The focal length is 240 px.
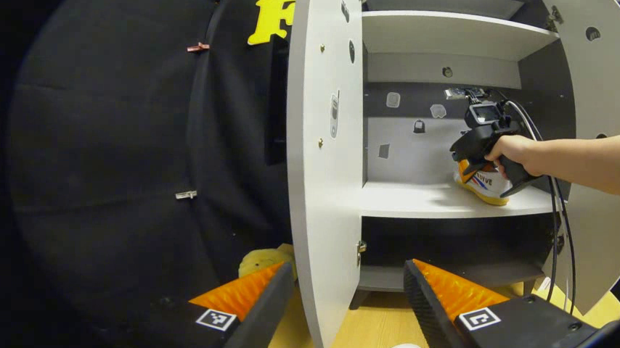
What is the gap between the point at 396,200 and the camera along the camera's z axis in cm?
44.7

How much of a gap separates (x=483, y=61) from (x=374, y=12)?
40.0 centimetres

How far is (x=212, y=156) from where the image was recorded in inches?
36.86

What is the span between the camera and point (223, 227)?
0.984m

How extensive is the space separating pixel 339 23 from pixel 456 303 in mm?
322

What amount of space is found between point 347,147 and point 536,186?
53.2 centimetres

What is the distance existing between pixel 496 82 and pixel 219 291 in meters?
0.800

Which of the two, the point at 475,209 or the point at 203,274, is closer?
the point at 475,209

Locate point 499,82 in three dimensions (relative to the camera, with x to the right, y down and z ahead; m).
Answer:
(0.559, -0.306, 0.466)

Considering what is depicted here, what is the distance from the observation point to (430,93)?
0.556 m

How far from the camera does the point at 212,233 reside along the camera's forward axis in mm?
978

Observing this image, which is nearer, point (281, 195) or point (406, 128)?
point (406, 128)

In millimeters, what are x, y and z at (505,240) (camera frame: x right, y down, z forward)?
(549, 241, 468)

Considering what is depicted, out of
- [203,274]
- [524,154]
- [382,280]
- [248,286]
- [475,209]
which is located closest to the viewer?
[248,286]

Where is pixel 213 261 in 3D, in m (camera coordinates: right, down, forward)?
(-0.486, 0.486, 0.993)

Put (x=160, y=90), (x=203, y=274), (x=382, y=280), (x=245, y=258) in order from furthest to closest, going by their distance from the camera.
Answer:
(x=203, y=274), (x=160, y=90), (x=245, y=258), (x=382, y=280)

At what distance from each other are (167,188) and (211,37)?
818 mm

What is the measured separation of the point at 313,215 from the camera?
0.200 metres

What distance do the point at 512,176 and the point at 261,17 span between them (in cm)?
110.7

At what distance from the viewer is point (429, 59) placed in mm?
532

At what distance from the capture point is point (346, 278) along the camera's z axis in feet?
1.092

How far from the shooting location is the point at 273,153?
0.207m

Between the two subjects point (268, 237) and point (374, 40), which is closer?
point (374, 40)
